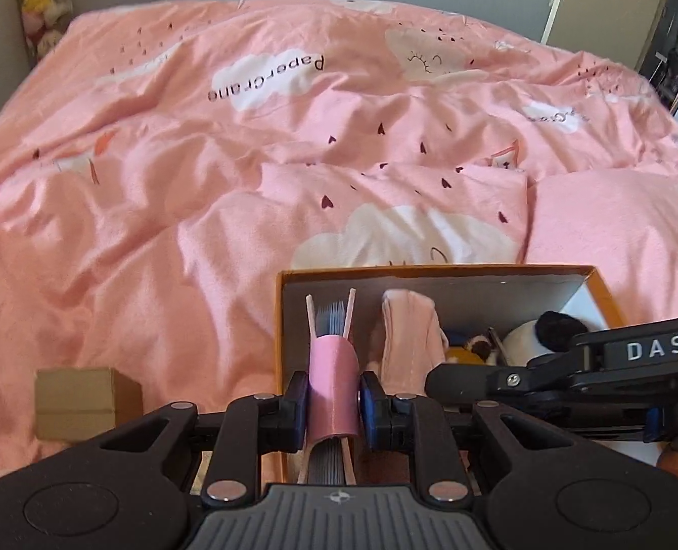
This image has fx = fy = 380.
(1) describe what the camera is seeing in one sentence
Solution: A black gripper holds a pink-banded item over an open box of assorted things, on a bed with patterned pink bedding.
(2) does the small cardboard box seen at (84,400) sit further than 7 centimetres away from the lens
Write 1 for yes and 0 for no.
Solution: 1
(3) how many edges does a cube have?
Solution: 12 edges
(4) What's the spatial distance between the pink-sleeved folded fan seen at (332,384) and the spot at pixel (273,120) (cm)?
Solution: 41.3
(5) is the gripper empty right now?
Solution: No, it's holding something.
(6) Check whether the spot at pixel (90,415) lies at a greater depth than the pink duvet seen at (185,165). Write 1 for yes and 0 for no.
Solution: 0
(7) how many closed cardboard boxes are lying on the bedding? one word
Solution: One
